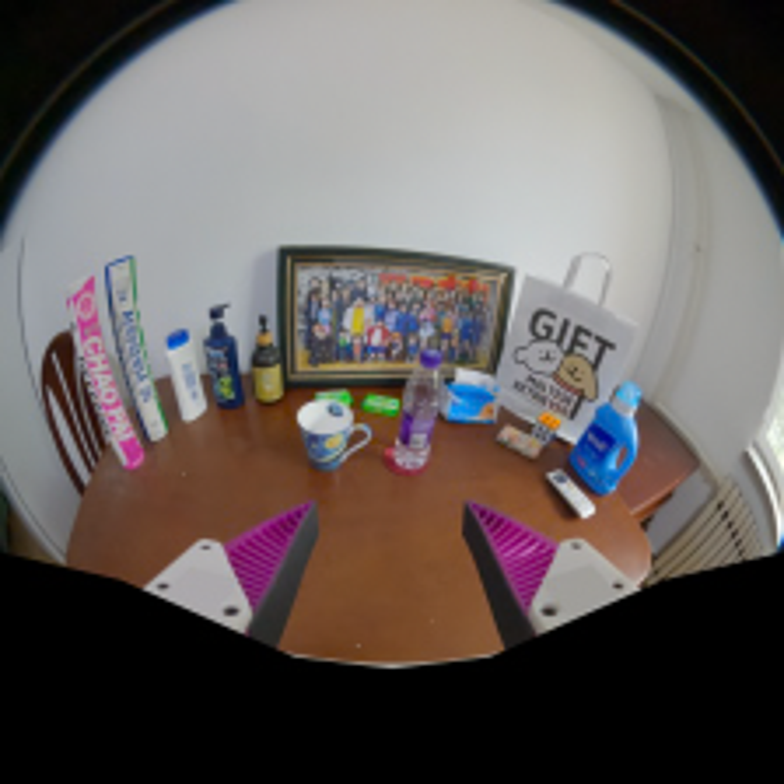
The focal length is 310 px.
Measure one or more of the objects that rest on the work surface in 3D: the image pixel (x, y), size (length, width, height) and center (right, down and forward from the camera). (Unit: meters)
- white blue mug: [323, 425]; [0.126, 0.096, 0.109]; [-0.104, 0.083, 0.536] m

